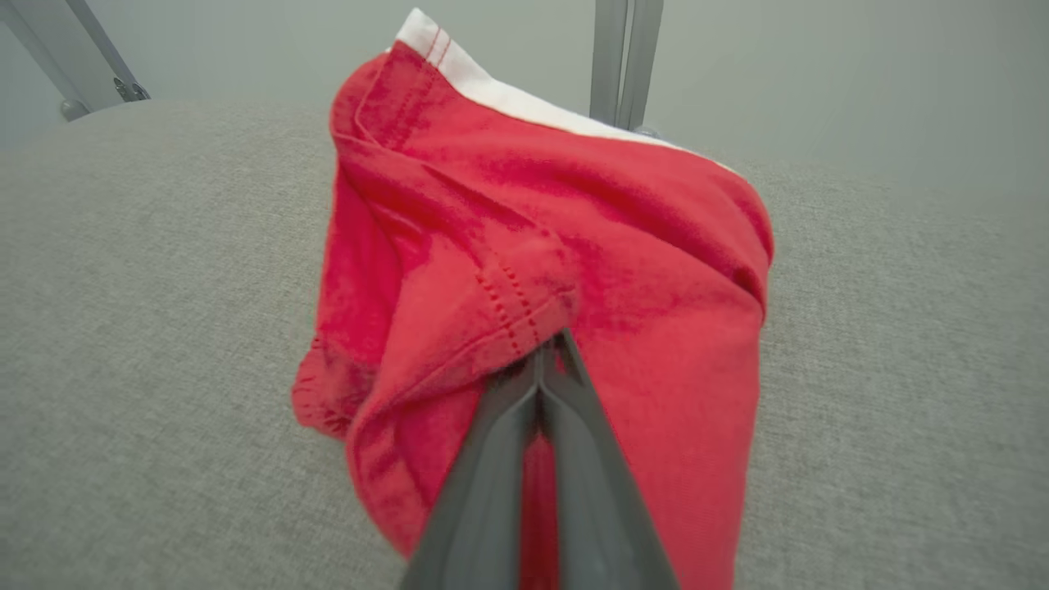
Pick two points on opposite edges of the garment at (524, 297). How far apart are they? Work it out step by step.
True size: about 13.1 cm
Edge pixels: (323, 270), (759, 330)
Apparent size = sqrt((759 - 323)^2 + (330 - 270)^2) = 440 px
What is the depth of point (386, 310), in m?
0.123
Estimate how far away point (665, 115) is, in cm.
53.7
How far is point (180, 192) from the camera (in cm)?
23.7
